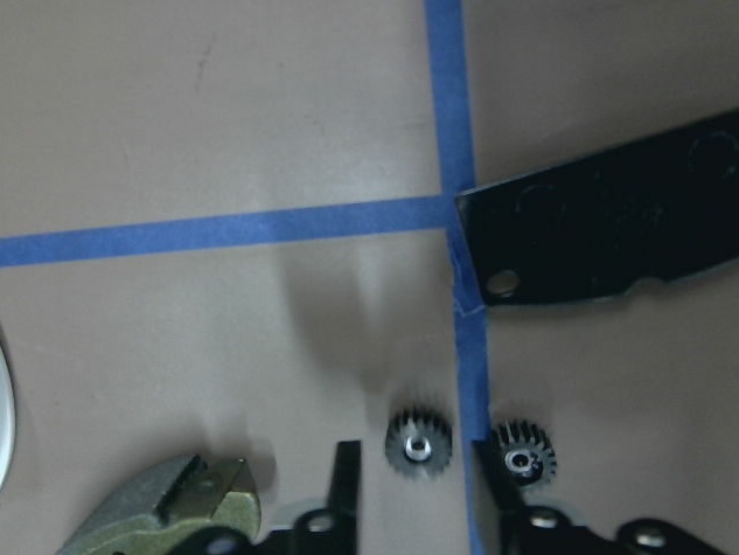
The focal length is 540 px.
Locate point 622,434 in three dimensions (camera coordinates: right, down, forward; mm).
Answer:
(80, 49, 169)

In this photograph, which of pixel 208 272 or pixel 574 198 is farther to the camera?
pixel 208 272

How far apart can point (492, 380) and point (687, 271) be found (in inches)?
2.48

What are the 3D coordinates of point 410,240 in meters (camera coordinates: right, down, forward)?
(0.012, -0.011, 0.160)

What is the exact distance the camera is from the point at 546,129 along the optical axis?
5.79 inches

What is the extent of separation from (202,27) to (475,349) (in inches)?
4.82

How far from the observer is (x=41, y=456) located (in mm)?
196

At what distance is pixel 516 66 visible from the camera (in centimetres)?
14.4

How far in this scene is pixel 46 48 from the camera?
15.6cm

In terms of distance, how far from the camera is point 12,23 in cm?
15.5

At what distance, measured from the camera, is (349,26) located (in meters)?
0.146

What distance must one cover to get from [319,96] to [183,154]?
0.145 feet

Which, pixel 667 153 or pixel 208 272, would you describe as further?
pixel 208 272

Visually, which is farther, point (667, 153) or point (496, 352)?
point (496, 352)

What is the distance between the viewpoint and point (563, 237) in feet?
0.478

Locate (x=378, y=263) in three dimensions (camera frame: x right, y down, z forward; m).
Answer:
(0.003, -0.004, 0.163)

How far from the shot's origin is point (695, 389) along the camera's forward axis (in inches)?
6.42

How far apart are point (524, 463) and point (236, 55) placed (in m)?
0.150

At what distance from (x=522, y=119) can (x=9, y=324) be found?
17.7 cm

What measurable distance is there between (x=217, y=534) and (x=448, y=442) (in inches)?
3.47

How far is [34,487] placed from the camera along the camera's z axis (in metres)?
0.200
